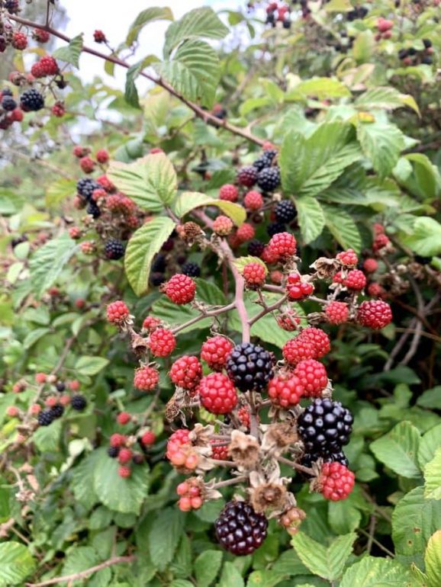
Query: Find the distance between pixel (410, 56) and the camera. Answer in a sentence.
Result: Relative to the camera, pixel (410, 56) sits at a depth of 21.9 inches.
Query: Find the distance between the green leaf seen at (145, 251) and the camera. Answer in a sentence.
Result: Relative to the camera, the green leaf seen at (145, 251) sits at a depth of 12.9 inches.
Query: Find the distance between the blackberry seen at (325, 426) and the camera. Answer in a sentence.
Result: Relative to the camera, the blackberry seen at (325, 426) sits at a depth of 8.9 inches.
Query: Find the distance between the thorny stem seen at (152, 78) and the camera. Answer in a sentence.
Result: Relative to the camera, the thorny stem seen at (152, 78) sits at a depth of 16.4 inches.
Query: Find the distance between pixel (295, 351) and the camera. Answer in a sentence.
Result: Relative to the camera, pixel (295, 351) sits at a depth of 9.6 inches.
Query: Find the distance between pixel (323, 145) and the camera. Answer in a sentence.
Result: Relative to the camera, pixel (323, 145) sits at a depth of 15.1 inches.
